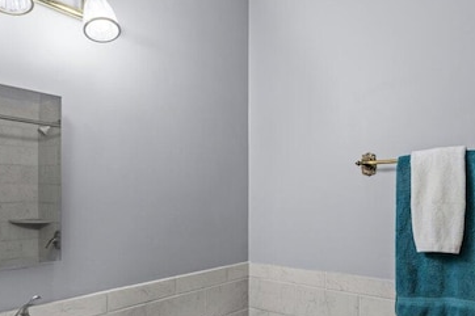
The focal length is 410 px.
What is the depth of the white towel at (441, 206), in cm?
135.4
